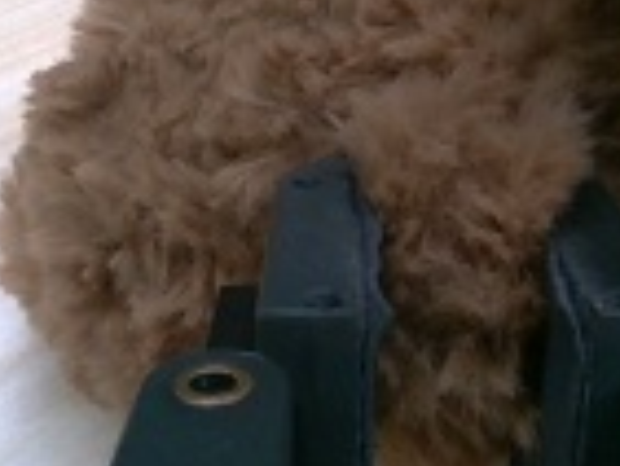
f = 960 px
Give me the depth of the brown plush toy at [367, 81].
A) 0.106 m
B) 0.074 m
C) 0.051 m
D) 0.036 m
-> A
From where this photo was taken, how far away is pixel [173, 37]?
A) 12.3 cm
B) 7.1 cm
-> A
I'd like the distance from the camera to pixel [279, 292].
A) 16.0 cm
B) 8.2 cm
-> B
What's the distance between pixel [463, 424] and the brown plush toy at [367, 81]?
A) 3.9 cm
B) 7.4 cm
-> A
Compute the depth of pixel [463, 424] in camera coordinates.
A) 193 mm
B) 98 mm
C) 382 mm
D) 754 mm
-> B
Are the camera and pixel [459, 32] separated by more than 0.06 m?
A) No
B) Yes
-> B
